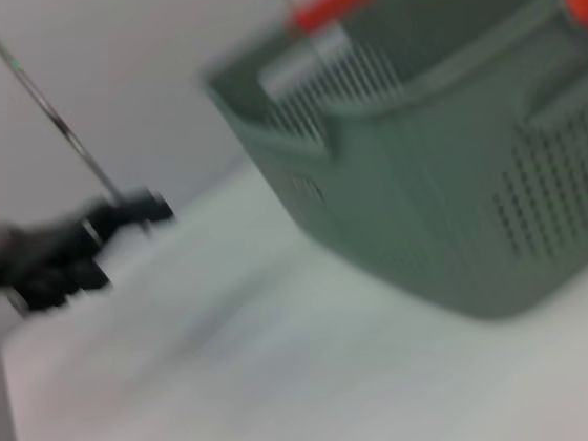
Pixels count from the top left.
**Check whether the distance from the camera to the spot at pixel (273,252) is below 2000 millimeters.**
Yes.

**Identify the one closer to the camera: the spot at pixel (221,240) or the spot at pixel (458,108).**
spot at pixel (458,108)

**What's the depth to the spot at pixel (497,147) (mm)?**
370

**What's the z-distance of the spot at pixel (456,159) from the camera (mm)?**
363

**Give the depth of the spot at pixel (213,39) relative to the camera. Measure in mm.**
923

